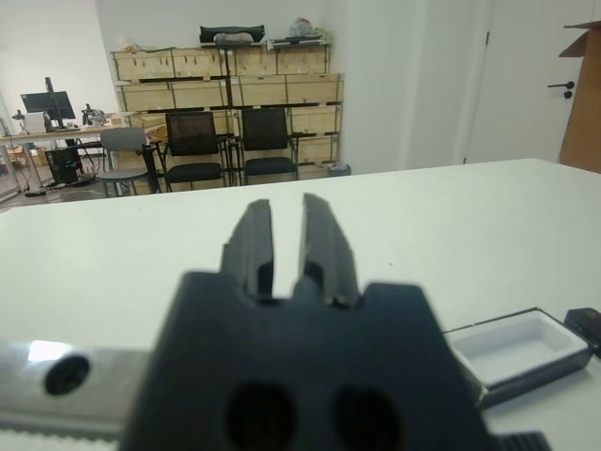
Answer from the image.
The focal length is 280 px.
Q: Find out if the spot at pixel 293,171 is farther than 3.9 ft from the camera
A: yep
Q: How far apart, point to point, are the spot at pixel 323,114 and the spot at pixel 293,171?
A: about 2.3 ft
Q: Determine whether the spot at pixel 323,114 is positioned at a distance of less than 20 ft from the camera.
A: yep
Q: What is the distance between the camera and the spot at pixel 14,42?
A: about 10.2 ft
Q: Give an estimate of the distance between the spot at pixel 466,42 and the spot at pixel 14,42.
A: about 15.6 ft
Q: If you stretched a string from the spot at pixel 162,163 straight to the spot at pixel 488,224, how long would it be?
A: about 7.7 ft
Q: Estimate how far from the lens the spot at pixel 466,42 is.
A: about 6.9 ft
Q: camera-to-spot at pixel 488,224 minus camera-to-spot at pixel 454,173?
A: about -0.9 ft
